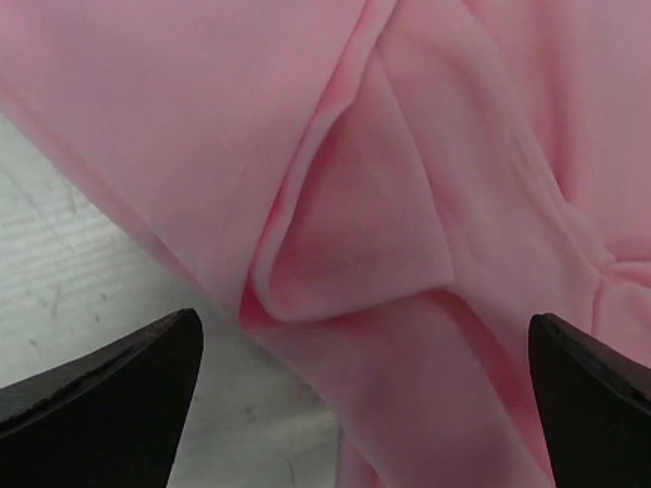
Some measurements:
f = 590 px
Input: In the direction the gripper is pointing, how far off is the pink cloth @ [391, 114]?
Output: approximately 4.5 cm
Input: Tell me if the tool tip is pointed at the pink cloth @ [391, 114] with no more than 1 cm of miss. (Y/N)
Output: N
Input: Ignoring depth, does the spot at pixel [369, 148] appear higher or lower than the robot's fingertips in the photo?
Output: higher
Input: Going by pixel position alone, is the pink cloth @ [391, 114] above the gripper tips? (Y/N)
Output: Y
